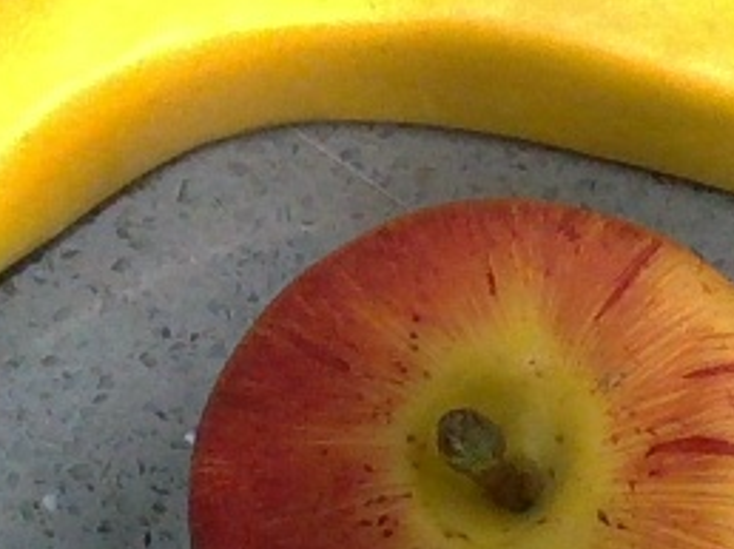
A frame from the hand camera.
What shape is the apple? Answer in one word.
Round
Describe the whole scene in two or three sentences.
This is a close-up view of a speckled grey surface with fruit on it. A red and yellow apple with its stem facing the camera is at the lower right, partly cut off by the edge of the picture. A curved yellow object that looks like a banana stretches across the top.
Work out whether pixel (x=86, y=322) or the curved yellow banana at (x=487, y=4) is the more distant one.
Pixel (x=86, y=322).
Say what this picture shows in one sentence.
A red and yellow apple sits on a speckled grey surface next to what looks like a banana.
